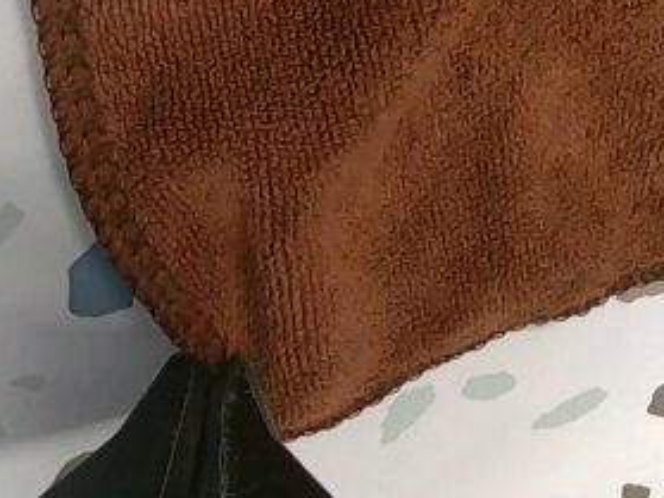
Tell me how far into the scene the point at <234, 86> sits, measured from the camera. Round it.
12 cm

Please tell me the depth of the point at <408, 291> as seen from the camera. Round it.
15 cm

What is the depth separation between the point at <222, 458> and the point at <474, 8>, the farther of the two? Round it.
3 cm

How much is the distance from the point at <365, 27> to the point at <222, 458>? Round it.
6 cm

distance from camera to the point at <236, 327>? Round it.
14 cm

Say whether the point at <365, 27> is located less than 6 cm from the camera that shot this. (yes/no)
no

Give me the depth of the point at <312, 494>. Round it.
9 cm

I want to know how far the point at <408, 291> is from the point at <474, 8>. Round it.
5 cm

